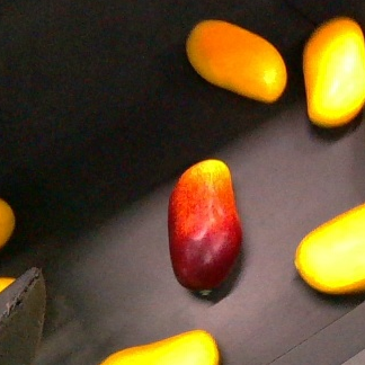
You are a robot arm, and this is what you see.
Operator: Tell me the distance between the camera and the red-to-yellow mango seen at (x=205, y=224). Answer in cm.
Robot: The estimated depth of the red-to-yellow mango seen at (x=205, y=224) from the camera is 36.1cm.
